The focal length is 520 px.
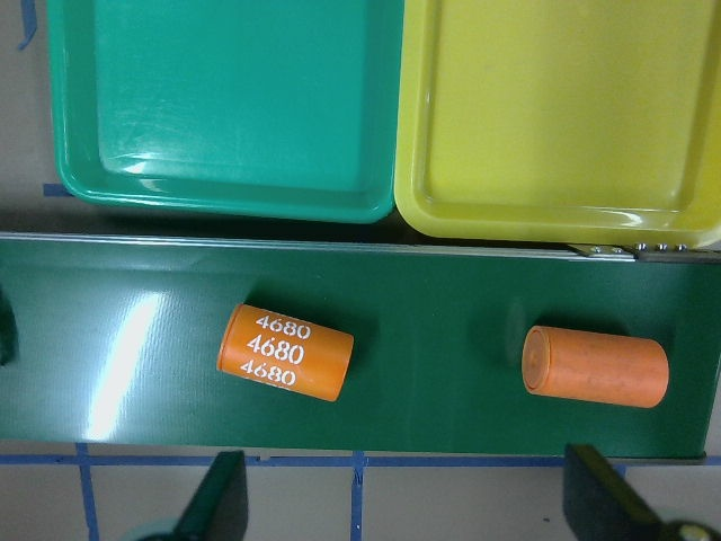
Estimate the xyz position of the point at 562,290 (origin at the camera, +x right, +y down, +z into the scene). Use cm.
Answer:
(13.7, 1.3, 35.9)

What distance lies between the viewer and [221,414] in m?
0.376

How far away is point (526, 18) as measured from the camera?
37.7 centimetres

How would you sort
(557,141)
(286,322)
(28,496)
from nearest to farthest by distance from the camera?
(286,322)
(557,141)
(28,496)

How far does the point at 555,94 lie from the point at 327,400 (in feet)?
0.913

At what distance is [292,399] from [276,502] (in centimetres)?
16.0

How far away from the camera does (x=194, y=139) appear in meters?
0.396

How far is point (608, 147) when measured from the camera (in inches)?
15.77

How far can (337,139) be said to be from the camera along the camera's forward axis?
0.397 m

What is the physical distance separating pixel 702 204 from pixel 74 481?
1.898 feet

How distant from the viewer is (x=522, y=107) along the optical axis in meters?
0.393

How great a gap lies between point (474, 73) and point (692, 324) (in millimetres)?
236

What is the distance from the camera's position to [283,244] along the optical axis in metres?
0.351

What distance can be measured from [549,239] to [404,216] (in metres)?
0.109

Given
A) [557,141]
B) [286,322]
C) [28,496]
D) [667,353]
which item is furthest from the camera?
[28,496]

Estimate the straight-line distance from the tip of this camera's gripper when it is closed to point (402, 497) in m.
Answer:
0.351

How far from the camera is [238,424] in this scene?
1.239 feet

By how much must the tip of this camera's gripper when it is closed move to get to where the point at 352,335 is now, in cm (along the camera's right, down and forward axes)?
(-1.9, -1.3, 20.3)

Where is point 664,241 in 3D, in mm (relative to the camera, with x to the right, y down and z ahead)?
(225, -22, 390)

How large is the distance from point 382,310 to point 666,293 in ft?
0.642

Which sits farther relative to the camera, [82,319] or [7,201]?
[7,201]

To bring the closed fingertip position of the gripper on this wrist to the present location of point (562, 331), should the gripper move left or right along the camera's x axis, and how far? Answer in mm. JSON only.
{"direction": "right", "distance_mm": 122}

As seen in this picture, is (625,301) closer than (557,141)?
Yes

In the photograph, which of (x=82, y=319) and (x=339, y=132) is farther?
(x=339, y=132)

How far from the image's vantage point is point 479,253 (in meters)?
0.355

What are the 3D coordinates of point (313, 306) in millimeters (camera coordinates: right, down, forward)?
(-34, 24, 358)

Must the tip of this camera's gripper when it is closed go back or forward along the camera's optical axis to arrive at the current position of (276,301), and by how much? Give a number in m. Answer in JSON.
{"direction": "forward", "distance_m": 0.197}
